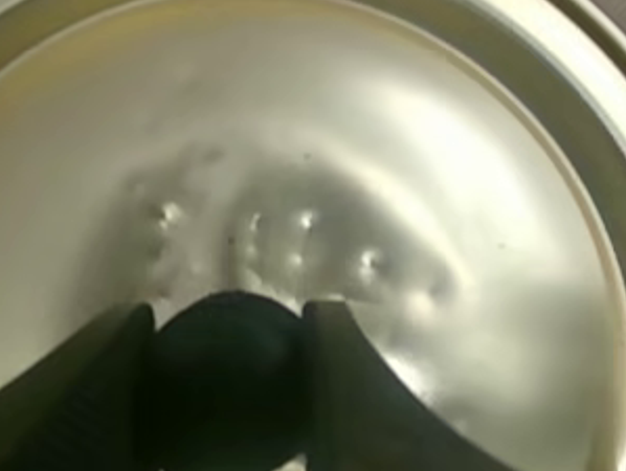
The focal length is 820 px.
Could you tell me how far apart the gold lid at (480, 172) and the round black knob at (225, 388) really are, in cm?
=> About 5.9 cm
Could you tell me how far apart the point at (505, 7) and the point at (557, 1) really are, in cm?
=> About 0.9 cm
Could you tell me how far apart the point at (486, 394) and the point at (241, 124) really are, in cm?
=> About 6.4 cm
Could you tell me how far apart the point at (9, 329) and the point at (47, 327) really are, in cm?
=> About 0.7 cm
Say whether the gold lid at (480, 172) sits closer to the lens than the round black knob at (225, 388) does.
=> No
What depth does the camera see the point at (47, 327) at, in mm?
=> About 147 mm
